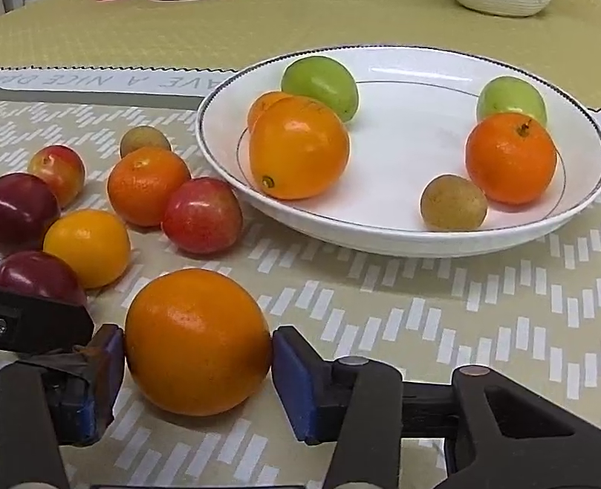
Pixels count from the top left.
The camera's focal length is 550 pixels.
Query: What is the depth value of pixel (x=590, y=418)?
A) 15.7 cm B) 26.7 cm C) 45.4 cm D) 9.3 cm
Result: A
Query: Work out how far pixel (x=274, y=353) is from the camera's viewpoint.
A) 13.1 cm B) 6.4 cm C) 3.1 cm D) 1.5 cm
Result: A
Query: Next: pixel (x=597, y=315) or pixel (x=446, y=76), which is closer to the camera?
A) pixel (x=446, y=76) B) pixel (x=597, y=315)
Result: B
